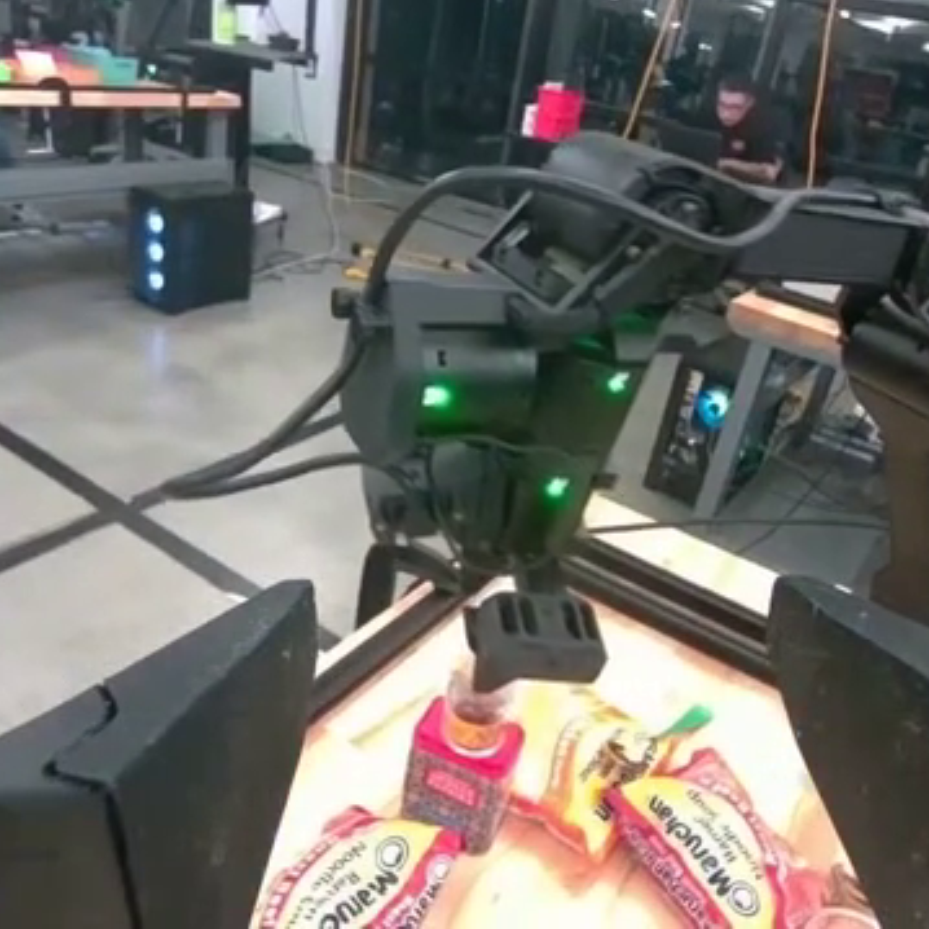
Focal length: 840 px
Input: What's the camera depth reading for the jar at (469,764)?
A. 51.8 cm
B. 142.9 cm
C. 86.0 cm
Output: A.
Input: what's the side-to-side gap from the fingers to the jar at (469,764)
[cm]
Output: Left 1.9 cm
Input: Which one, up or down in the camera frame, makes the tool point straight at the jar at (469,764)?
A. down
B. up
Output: A.
